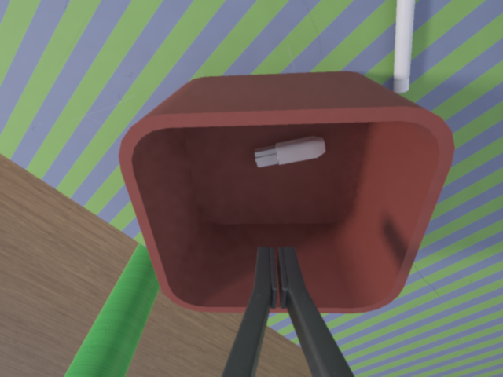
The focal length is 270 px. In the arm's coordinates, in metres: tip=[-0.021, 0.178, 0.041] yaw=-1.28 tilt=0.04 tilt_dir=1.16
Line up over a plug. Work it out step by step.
Plug: pixel (290, 151)
Spot straight below the gripper: (271, 167)
Error right in the picture ≈ 0.012 m
Error up in the picture ≈ 0.019 m
Picture right, in the arm's axes = (cos(yaw), sin(yaw)) = (cos(-1.28), sin(-1.28)) = (0.287, -0.958)
Picture up, in the arm's axes = (-sin(yaw), cos(yaw)) = (0.958, 0.287)
Move = error right × picture right + error up × picture up = 0.012 × (0.287, -0.958) + 0.019 × (0.958, 0.287) = (0.022, -0.006) m
Target = tip + move = (-0.021, 0.178) + (0.022, -0.006) = (0.001, 0.172) m
Distance to move = √(0.022² + (-0.006)²) = 0.023 m
Already lined up (within 0.02 m)? 0.023 ≥ 0.02, so no
